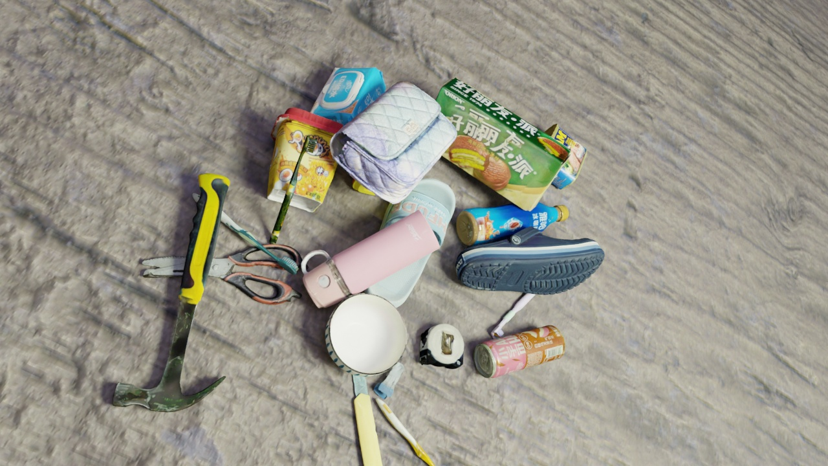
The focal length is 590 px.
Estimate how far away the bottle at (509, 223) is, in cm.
104.3
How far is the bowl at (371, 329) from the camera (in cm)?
85.6
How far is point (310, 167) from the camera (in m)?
0.842
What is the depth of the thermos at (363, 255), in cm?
86.8
